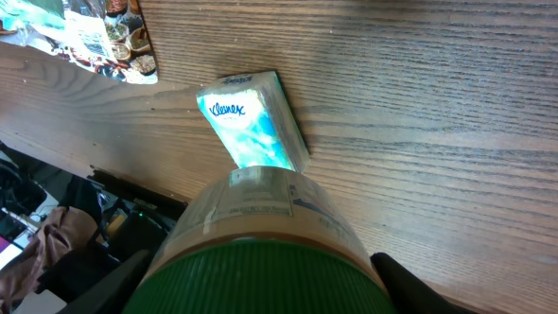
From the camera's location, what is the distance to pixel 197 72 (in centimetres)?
21.7

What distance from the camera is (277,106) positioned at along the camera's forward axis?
18.5 cm

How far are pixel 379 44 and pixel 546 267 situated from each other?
0.181 m

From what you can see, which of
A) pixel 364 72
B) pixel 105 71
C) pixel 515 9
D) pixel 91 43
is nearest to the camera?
pixel 515 9

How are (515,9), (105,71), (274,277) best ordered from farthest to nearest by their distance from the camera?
(105,71), (515,9), (274,277)

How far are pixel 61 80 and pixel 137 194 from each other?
189 millimetres

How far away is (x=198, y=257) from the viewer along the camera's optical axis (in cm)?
6.6

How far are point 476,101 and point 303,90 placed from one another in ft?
0.292

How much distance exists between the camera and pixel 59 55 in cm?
21.9

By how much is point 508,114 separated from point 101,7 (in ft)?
0.730

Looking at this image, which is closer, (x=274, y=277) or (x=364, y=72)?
(x=274, y=277)

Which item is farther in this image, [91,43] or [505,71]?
[91,43]

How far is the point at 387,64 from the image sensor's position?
0.150m

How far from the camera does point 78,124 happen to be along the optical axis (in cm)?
39.8

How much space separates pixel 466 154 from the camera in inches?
6.53

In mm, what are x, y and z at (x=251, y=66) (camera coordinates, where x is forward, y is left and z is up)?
(191, 17, 56)

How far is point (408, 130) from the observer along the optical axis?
0.565 ft

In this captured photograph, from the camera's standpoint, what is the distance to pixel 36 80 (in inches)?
14.20

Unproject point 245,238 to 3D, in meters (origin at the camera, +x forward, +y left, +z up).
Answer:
(0.069, 0.008, -0.018)

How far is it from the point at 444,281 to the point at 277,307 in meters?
0.262

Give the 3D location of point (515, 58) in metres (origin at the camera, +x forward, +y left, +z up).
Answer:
(0.124, -0.095, 0.040)

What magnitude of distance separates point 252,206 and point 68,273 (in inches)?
14.56

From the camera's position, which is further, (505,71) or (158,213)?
(158,213)
